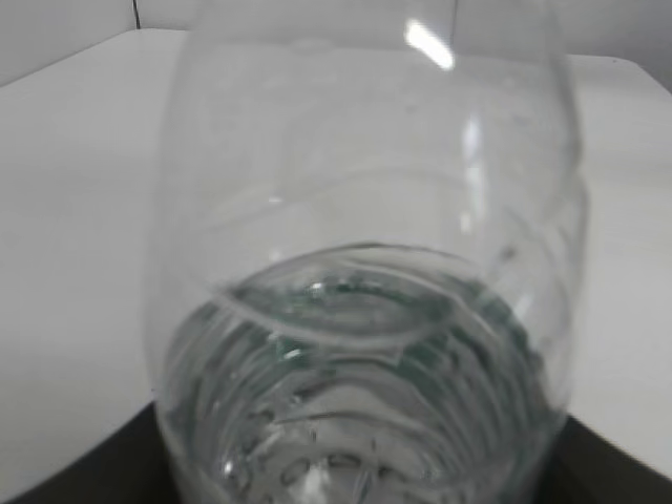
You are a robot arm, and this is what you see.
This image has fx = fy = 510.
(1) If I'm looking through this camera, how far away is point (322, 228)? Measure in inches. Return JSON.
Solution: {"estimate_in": 10.5}
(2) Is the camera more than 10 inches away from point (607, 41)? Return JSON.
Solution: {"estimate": true}
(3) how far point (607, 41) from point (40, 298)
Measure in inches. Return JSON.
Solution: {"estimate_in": 22.3}
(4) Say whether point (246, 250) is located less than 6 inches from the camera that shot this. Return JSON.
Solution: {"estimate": false}
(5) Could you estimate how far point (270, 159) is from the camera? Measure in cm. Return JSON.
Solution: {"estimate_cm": 32.2}
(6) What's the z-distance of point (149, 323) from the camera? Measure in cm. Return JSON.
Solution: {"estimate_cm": 21.4}
